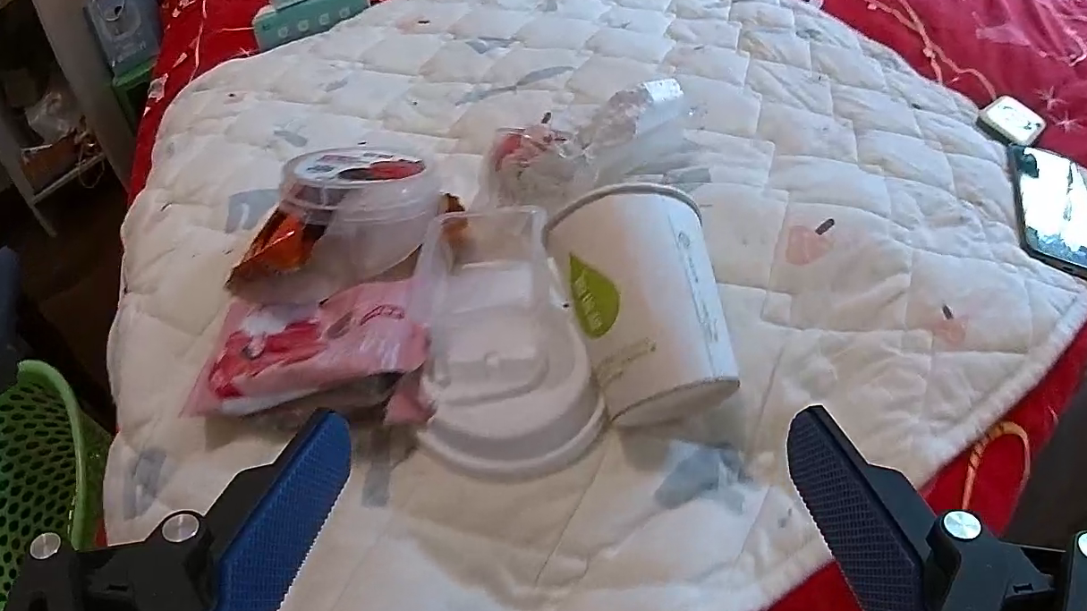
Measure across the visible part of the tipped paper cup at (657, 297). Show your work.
True size ≈ 5.7 cm
Edges: (578, 320), (716, 281)
Size in pixels = √((716 - 578)² + (320 - 281)²) = 143 px
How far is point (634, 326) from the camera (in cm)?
19.7
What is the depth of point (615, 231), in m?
0.211
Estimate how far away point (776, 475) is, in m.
0.210
